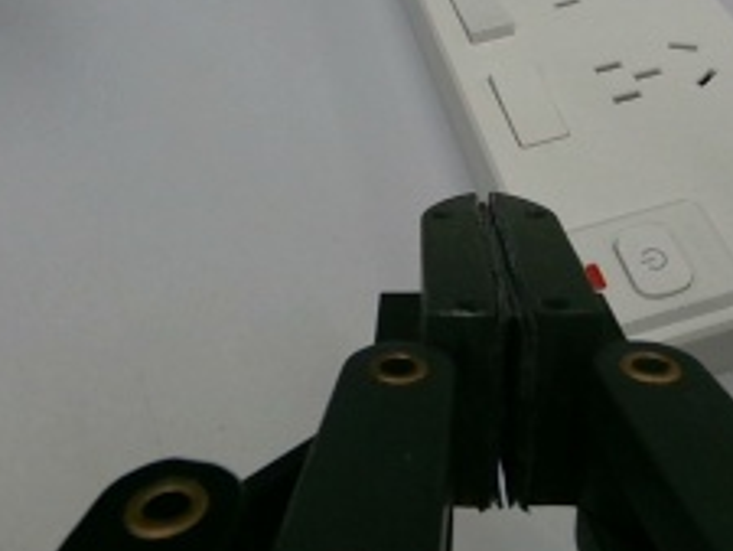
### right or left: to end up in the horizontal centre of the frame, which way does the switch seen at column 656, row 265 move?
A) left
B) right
A

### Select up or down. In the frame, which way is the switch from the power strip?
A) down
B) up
A

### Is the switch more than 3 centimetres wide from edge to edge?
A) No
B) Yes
A

